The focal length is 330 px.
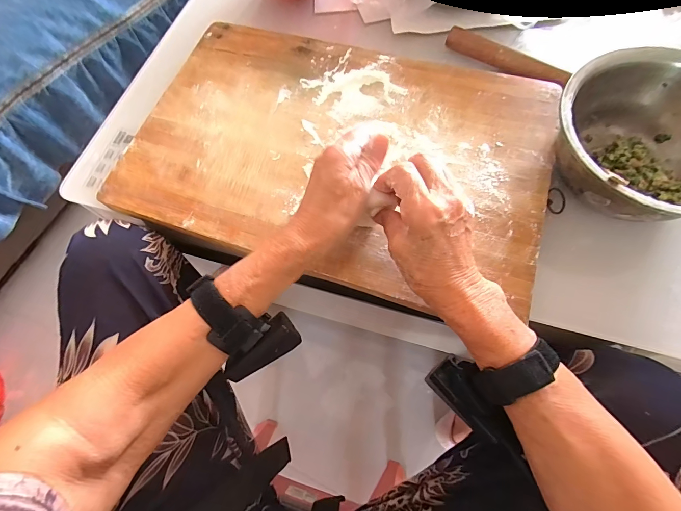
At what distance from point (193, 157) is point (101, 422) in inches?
11.20

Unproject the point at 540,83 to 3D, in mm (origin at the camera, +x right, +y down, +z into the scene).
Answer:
(238, -204, 395)

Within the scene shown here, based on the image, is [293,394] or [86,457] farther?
[293,394]

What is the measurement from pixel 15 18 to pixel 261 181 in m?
0.677

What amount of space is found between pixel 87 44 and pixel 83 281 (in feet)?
2.246

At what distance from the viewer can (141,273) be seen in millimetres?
337

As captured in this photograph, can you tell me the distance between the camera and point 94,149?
16.71 inches

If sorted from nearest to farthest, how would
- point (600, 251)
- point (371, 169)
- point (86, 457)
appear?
point (86, 457) → point (371, 169) → point (600, 251)

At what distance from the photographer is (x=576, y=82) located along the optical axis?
12.75 inches

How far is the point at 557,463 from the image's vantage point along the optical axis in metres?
0.221

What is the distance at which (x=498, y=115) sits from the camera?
15.09 inches

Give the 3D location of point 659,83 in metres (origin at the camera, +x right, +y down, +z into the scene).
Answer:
(0.313, -0.168, 0.327)

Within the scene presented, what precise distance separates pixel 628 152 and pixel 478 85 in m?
0.176

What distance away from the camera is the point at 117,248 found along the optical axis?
329 mm

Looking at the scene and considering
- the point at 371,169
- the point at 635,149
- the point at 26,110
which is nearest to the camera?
the point at 371,169

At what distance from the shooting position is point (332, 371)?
70.5 centimetres

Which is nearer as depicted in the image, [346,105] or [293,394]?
[346,105]

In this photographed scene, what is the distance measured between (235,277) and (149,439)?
137 mm

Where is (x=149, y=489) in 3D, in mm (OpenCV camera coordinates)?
(-173, 212, 301)

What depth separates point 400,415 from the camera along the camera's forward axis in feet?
2.265

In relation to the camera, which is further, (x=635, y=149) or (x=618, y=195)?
(x=635, y=149)

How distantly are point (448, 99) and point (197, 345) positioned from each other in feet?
1.232

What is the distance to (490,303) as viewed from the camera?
0.844 ft
